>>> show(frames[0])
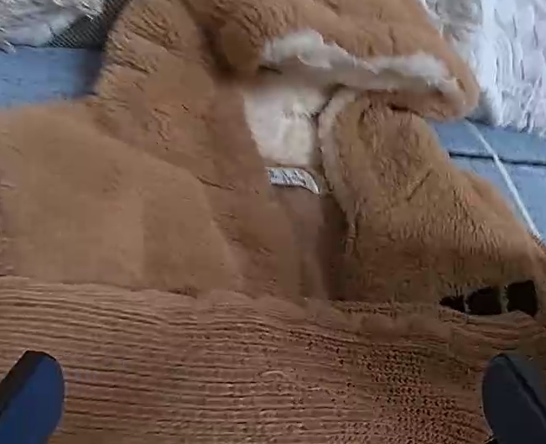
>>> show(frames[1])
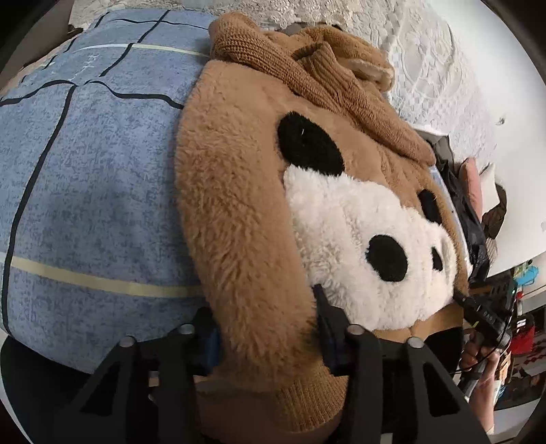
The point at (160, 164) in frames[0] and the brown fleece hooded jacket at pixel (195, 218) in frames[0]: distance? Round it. 3 cm
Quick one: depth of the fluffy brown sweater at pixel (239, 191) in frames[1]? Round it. 10 cm
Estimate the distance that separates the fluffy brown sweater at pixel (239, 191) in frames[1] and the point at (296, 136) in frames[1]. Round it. 8 cm
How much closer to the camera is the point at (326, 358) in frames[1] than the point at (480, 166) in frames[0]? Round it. 38 cm
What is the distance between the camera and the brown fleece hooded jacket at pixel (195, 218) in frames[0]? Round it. 25 cm
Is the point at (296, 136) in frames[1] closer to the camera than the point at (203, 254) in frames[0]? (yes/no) yes
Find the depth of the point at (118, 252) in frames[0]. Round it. 22 cm
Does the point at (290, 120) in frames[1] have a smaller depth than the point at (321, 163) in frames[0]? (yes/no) yes
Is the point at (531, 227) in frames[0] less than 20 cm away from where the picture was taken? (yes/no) no
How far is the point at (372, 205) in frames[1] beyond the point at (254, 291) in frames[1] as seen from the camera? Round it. 7 cm
